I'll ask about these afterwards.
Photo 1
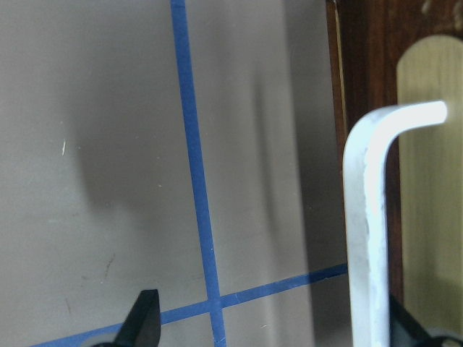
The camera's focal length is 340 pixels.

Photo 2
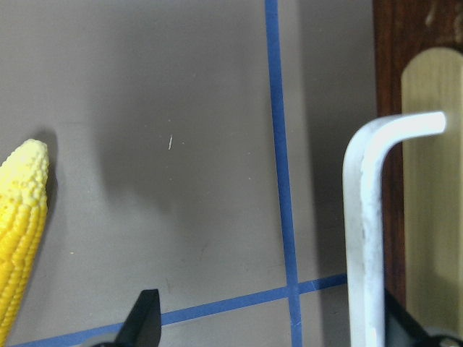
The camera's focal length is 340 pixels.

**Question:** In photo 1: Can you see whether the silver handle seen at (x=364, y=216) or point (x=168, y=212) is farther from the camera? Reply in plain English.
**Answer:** Point (x=168, y=212), by depth.

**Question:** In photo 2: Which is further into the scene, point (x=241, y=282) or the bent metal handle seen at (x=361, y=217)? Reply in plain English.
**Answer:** Farther: point (x=241, y=282)

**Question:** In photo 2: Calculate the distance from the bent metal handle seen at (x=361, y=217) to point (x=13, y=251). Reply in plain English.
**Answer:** Around 18.5 centimetres.

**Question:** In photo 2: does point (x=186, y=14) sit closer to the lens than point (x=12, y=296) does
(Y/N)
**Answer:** N

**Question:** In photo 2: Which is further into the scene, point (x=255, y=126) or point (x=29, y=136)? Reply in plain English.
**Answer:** Point (x=255, y=126), by depth.

